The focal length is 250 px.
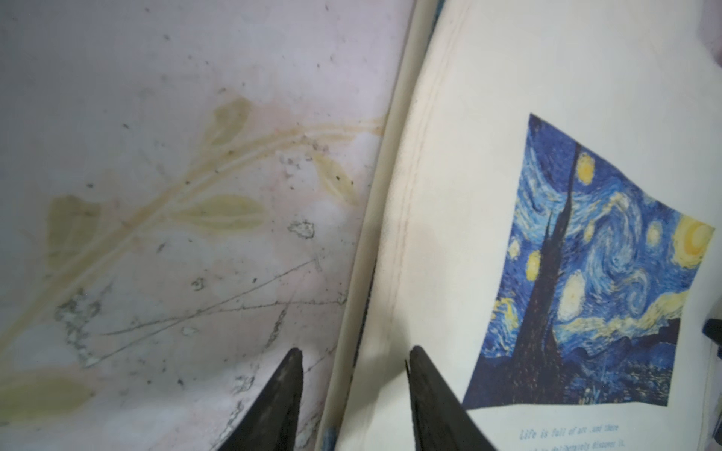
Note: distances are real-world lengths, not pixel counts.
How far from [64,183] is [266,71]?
0.070 metres

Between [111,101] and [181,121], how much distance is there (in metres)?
0.019

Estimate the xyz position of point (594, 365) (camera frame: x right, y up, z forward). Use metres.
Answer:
(0.151, -0.087, 0.160)

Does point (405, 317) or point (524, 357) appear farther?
point (524, 357)

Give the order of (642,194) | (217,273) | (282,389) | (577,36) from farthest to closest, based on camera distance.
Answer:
(642,194), (577,36), (217,273), (282,389)

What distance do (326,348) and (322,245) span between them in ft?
0.144

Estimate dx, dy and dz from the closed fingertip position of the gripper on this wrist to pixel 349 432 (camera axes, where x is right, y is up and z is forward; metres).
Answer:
(-0.003, -0.033, 0.010)

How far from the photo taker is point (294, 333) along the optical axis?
10.7cm

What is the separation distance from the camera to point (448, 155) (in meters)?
0.104

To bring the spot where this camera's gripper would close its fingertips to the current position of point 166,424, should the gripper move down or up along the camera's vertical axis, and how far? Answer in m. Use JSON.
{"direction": "down", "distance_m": 0.022}

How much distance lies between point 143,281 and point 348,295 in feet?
0.246

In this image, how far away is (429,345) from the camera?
0.113m

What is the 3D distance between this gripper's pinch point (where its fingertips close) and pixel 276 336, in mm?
35

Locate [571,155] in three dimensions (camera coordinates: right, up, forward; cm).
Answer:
(10.7, 2.9, 12.6)

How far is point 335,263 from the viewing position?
0.109 metres

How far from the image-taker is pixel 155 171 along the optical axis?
0.275ft

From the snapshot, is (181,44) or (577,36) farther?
(577,36)

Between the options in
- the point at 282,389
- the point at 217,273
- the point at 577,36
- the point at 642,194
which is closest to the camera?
the point at 282,389

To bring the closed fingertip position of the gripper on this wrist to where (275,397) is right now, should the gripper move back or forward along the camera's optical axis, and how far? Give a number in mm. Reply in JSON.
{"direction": "back", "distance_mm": 25}

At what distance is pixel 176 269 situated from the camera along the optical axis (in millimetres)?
89

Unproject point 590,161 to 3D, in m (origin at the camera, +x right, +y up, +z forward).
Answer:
(0.122, 0.028, 0.132)

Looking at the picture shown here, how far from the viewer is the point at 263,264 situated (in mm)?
99

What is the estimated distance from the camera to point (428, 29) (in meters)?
0.104

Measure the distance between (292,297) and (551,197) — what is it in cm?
12.9

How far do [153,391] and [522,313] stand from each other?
0.533ft

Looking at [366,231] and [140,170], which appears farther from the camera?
[366,231]

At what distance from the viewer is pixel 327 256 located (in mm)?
107
